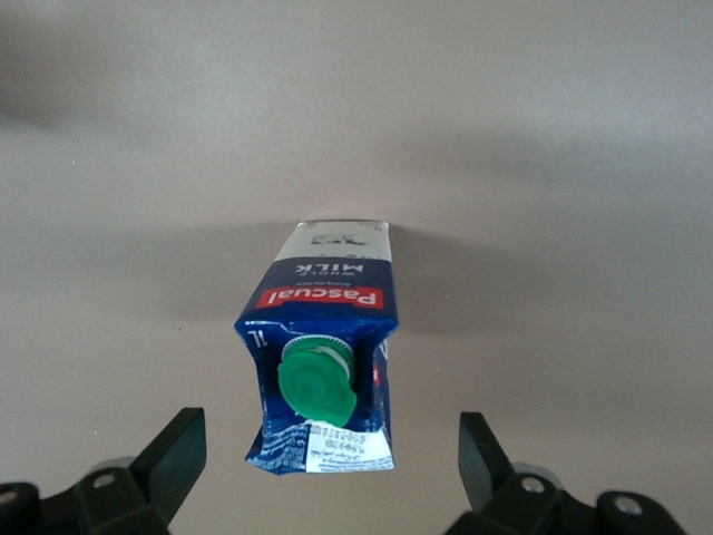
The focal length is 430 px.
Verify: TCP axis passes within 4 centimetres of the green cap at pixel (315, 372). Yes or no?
Yes
